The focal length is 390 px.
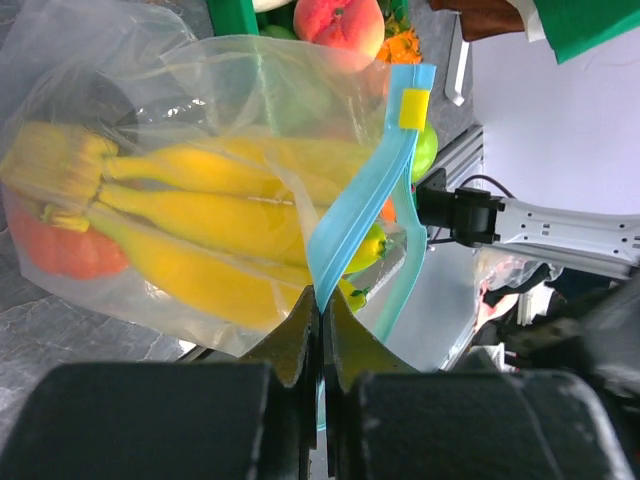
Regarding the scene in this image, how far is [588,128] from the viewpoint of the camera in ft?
2.425

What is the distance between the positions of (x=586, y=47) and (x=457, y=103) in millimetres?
252

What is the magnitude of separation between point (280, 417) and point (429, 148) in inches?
14.45

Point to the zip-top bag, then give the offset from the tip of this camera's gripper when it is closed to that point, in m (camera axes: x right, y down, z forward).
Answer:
(151,90), offset (-0.124, -0.127, 0.131)

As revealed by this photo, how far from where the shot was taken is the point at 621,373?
0.203 m

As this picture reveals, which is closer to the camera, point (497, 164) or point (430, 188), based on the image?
point (430, 188)

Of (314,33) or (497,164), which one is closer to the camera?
(314,33)

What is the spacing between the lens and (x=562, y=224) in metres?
0.536

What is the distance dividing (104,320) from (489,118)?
2.686 feet

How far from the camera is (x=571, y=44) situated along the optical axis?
1.574 feet

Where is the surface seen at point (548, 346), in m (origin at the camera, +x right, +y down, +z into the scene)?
(0.129, 0.061, 0.226)

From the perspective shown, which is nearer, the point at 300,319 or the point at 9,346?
the point at 300,319

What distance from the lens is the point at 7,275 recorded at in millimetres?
265

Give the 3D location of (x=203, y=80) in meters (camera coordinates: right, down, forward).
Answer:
(-0.090, -0.118, 0.286)

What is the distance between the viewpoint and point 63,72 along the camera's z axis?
0.865 ft

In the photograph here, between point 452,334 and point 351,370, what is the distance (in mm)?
988

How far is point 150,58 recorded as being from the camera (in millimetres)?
283

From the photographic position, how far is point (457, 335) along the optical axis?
3.339ft
